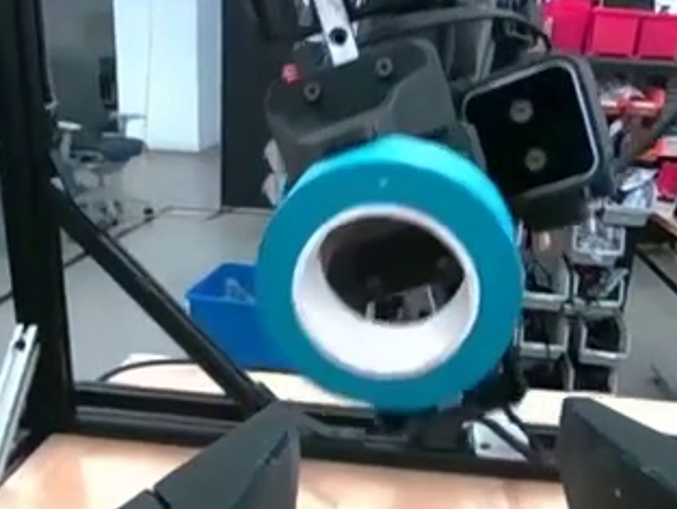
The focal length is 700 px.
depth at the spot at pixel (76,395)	68.5 cm
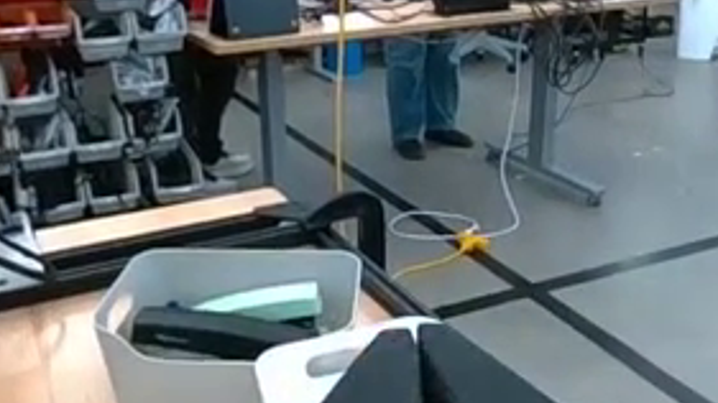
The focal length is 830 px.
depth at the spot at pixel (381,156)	362.3 cm
